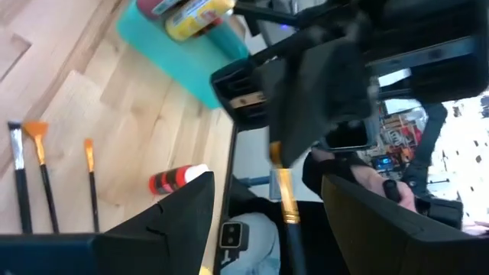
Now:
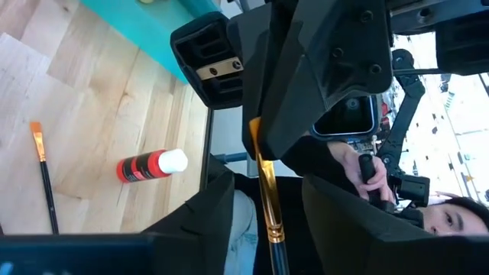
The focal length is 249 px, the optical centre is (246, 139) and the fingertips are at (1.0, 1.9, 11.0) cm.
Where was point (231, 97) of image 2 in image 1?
[257, 120]
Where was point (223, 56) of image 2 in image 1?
[250, 90]
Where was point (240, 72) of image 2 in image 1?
[263, 102]
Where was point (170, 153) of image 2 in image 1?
[196, 167]
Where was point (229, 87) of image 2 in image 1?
[256, 112]
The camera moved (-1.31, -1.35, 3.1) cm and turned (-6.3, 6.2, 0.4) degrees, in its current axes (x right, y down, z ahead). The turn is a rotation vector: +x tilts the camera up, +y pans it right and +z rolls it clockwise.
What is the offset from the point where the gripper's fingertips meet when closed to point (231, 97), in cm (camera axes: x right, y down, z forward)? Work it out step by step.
Same point in image 1: (257, 120)
Lens distortion: small
Corrected for the turn = (257, 120) rotated by (6.3, -6.2, -0.4) degrees = (230, 92)
Disparity in y = 92 − 97 = -5 px, too small to triangulate
Estimated depth ≈ 19.0 cm
Right of the camera = (x − centre x) × depth / focal length = (231 − 246) × 19.0 / 249 = -1.1 cm
Down from the camera = (y − centre y) × depth / focal length = (97 − 139) × 19.0 / 249 = -3.2 cm
Offset = (right, down, depth) − fingertips = (-1.1, -3.2, 19.0) − (1.0, 1.9, 11.0) = (-2.1, -5.1, 8.0) cm
Between the fingers? no
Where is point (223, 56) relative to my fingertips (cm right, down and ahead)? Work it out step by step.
Same point in image 1: (250, 90)
Lens distortion: too large to triangulate
Estimated depth ≈ 16.8 cm
Right of the camera = (x − centre x) × depth / focal length = (223 − 246) × 16.8 / 249 = -1.6 cm
Down from the camera = (y − centre y) × depth / focal length = (56 − 139) × 16.8 / 249 = -5.6 cm
Offset = (right, down, depth) − fingertips = (-1.6, -5.6, 16.8) − (1.0, 1.9, 11.0) = (-2.6, -7.5, 5.8) cm
Between the fingers? no
